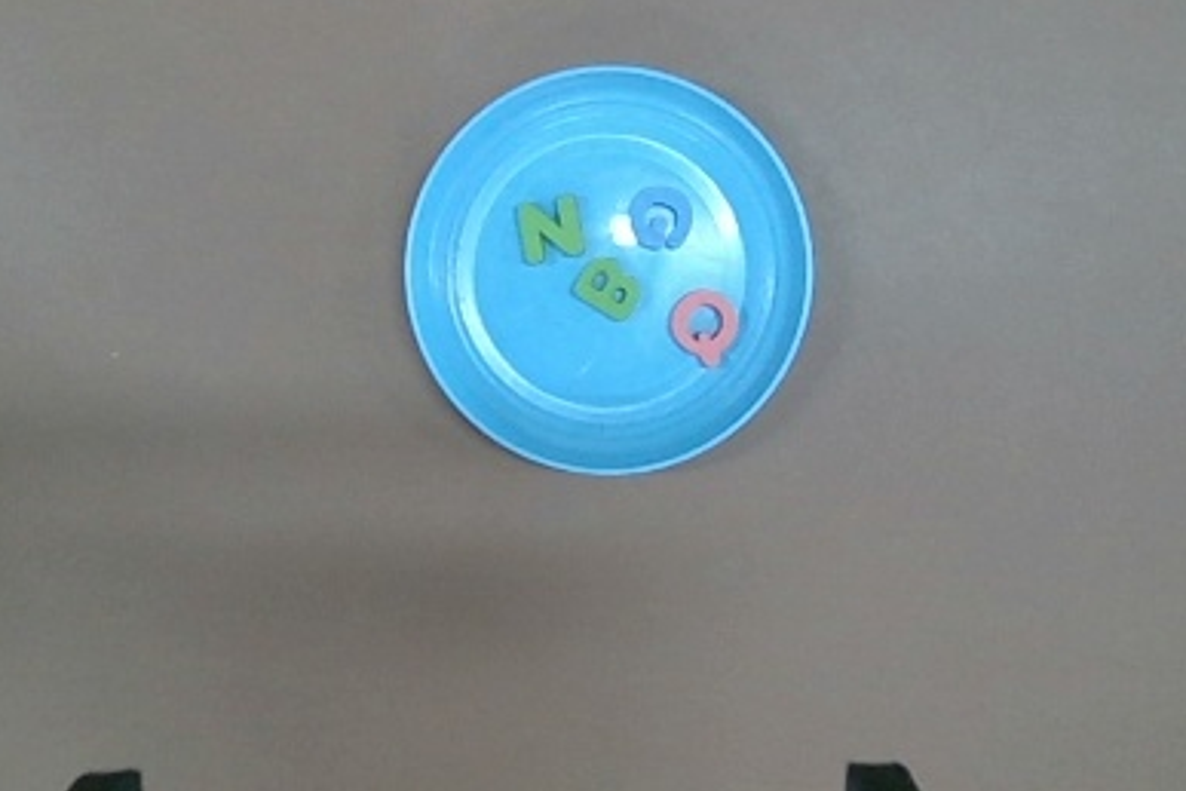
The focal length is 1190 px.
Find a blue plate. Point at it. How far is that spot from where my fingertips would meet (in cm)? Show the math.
Where the fingertips would meet: at (496, 786), depth ≈ 16.4 cm
Blue plate: at (507, 381), depth ≈ 59.8 cm
Forward = object depth - fingertip depth = 59.8 - 16.4 = 43.4 cm
Right of the fingertips ≈ -2.3 cm
Down from the fingertips ≈ -4.6 cm
Total distance = sqrt(forward^2 + right^2 + down^2) = sqrt(43.4^2 + (-2.3)^2 + (-4.6)^2) = 43.7 cm
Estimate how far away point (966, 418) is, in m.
0.591
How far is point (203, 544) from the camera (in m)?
0.623
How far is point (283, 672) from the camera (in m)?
0.623
